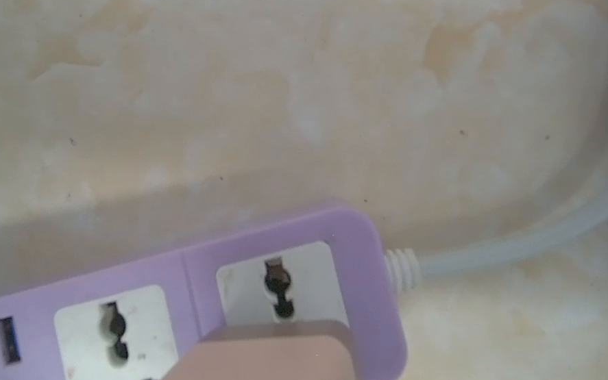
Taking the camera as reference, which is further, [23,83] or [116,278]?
[23,83]

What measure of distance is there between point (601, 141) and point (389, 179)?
69 millimetres

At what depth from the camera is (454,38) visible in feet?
0.52

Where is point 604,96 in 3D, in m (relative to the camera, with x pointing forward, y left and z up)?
(0.163, -0.097, 0.030)

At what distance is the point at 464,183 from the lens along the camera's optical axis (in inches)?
6.43

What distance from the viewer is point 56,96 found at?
0.15 meters

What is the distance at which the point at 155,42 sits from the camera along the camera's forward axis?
154 mm

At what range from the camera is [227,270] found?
12.6 cm

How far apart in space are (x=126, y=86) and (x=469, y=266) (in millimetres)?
130

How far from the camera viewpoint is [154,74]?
0.507ft

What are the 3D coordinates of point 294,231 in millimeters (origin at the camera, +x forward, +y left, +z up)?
(126, 3, -10)

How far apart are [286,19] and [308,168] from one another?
0.05m

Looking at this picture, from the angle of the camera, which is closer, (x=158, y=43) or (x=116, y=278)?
(x=116, y=278)

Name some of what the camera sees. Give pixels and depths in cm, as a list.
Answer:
- end socket [278, 283]: 12.7 cm
- plug [253, 375]: 9.3 cm

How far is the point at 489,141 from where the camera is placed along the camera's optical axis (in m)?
0.16

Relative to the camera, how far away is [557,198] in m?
0.17

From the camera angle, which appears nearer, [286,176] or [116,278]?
[116,278]

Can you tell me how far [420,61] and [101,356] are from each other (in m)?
0.13
